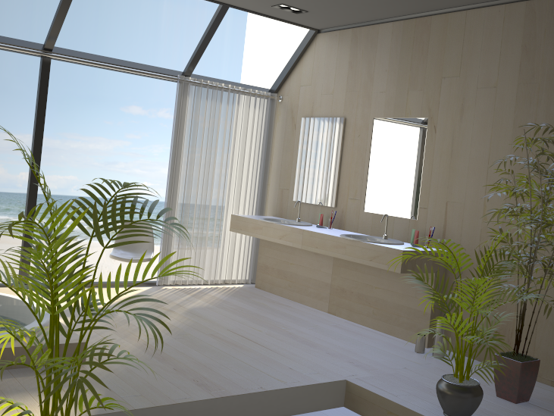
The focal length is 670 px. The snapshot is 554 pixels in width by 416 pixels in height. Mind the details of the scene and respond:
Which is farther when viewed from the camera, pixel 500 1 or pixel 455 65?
pixel 455 65

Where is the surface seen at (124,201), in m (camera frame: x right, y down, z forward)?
(-0.59, -0.03, 2.63)

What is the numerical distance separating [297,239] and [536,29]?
2.65 metres

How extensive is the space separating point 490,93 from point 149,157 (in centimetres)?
1264

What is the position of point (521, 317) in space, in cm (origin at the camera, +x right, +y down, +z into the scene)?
(151, 67, 413)

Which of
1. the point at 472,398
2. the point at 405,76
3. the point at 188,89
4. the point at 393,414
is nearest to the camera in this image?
the point at 472,398

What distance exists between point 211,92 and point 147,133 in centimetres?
1030

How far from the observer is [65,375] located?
8.32ft

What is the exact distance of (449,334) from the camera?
5321 millimetres

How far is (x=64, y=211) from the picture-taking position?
2247 millimetres

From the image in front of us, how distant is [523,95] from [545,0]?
698 mm

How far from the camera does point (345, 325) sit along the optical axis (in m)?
5.85

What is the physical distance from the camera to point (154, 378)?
3.93 m

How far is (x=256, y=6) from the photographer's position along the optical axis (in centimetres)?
610

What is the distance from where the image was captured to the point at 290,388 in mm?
4009

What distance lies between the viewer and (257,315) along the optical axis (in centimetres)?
588

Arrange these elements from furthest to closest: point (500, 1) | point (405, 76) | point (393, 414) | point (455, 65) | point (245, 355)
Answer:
point (405, 76)
point (455, 65)
point (500, 1)
point (245, 355)
point (393, 414)

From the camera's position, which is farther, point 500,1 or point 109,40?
point 109,40

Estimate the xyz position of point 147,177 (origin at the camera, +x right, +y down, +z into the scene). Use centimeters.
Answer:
(-324, -76, 1682)

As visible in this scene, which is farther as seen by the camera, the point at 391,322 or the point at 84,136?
the point at 84,136

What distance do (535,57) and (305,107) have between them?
266 cm

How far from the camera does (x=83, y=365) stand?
13.2 feet

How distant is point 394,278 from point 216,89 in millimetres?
2671
